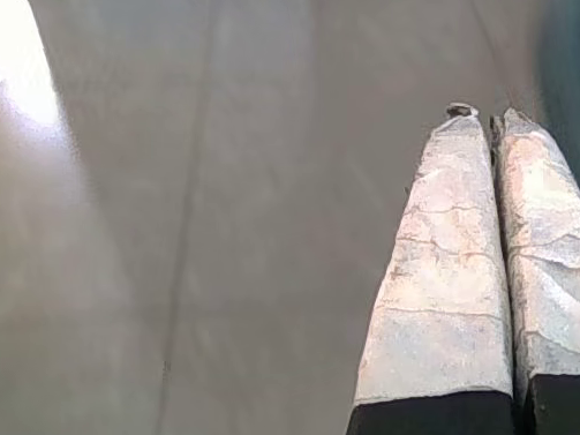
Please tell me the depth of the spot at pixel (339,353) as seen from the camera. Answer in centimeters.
100.9 cm

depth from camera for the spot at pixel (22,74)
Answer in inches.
61.0 in

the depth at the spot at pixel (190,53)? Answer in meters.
1.580 m

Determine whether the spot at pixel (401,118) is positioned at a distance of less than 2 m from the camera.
yes

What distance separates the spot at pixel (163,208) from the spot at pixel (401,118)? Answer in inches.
18.3 in

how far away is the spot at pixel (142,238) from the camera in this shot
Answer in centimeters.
119.7 cm

